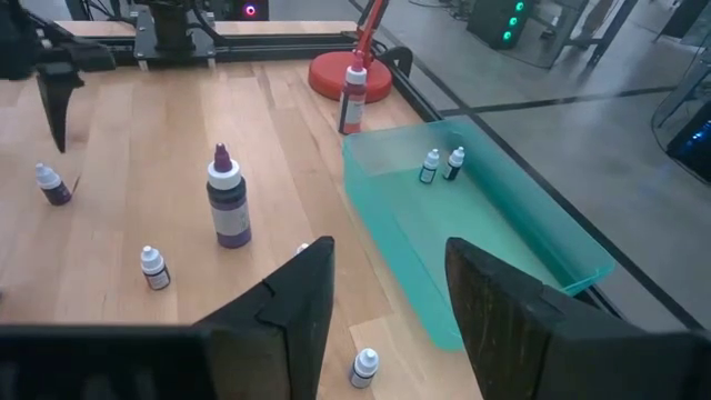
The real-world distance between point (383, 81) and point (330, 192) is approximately 27.6 cm.
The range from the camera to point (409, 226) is 42.8 cm.
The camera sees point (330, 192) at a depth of 44.9 cm.
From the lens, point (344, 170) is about 43.5 cm away.
